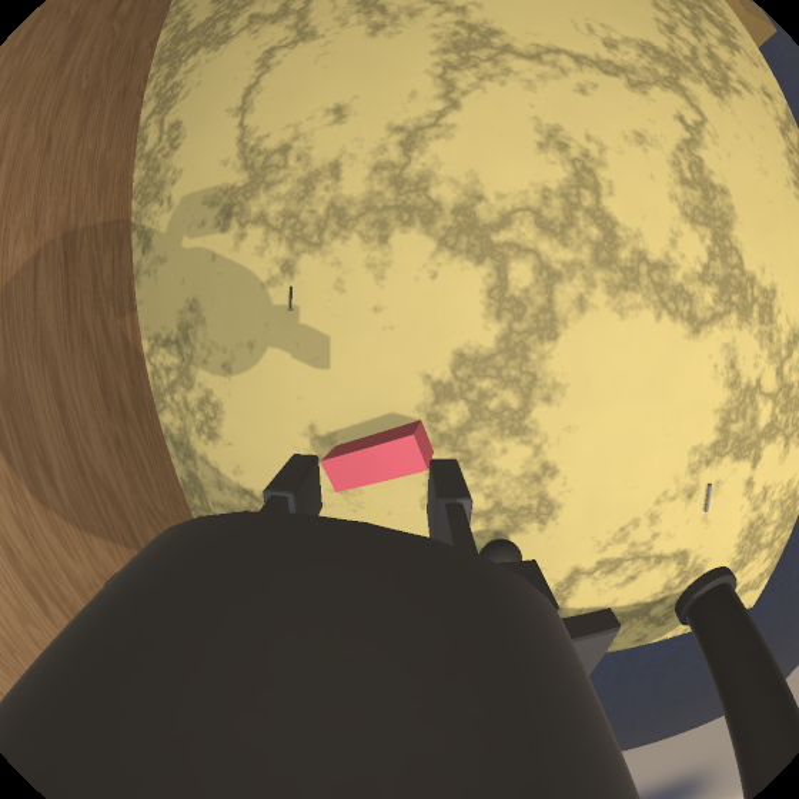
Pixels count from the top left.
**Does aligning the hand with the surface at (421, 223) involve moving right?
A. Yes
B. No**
A

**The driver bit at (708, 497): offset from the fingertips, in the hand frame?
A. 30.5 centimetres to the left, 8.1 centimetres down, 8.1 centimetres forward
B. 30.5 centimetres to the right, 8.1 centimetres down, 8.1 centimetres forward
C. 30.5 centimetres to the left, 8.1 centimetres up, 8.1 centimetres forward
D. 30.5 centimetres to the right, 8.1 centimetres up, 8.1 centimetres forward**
B

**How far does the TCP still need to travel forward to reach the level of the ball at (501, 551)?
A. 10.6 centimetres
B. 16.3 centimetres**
A

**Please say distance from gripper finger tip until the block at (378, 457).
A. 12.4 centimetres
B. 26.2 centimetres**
A

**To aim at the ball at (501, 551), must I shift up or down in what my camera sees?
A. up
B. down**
B

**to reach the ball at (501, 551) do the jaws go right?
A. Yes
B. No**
A

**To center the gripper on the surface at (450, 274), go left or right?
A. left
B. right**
B

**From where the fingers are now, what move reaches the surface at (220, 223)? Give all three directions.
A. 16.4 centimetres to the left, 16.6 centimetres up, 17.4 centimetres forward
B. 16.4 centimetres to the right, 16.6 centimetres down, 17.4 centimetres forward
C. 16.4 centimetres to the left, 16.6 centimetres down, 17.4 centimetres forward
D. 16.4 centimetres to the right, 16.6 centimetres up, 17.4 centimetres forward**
A

